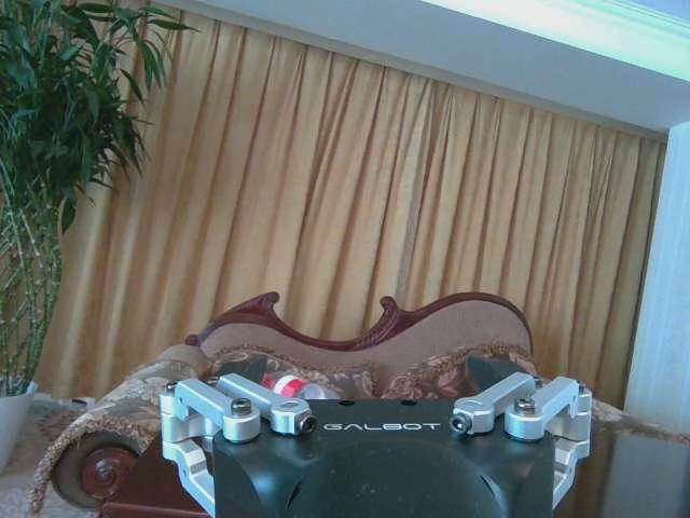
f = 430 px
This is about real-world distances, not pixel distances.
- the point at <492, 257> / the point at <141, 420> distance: 2.30 meters
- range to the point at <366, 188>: 2.61 meters
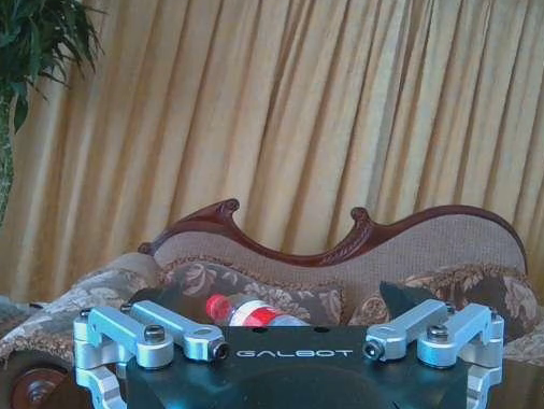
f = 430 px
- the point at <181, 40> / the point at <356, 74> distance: 0.98 meters
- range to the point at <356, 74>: 2.34 meters
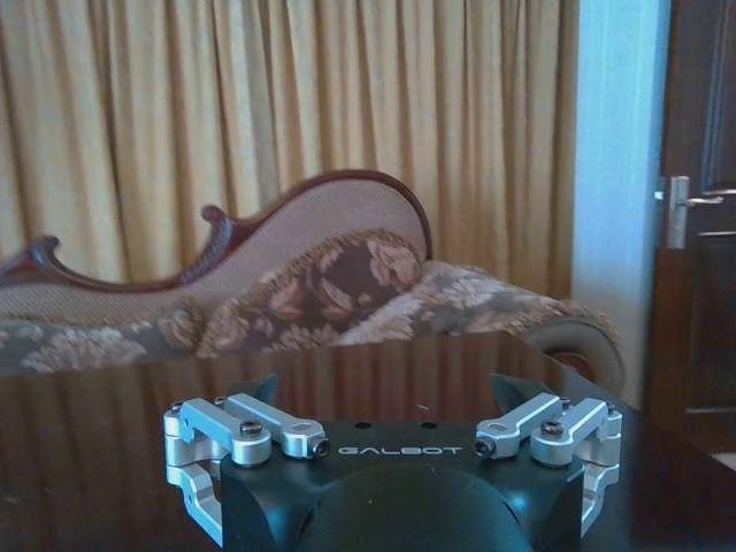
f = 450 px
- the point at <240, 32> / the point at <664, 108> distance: 1.70 meters
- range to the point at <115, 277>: 2.03 meters
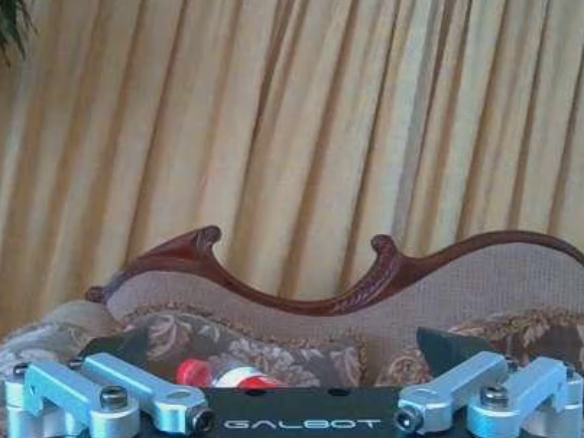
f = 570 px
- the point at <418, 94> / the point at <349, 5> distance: 0.47 meters
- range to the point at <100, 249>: 2.27 meters
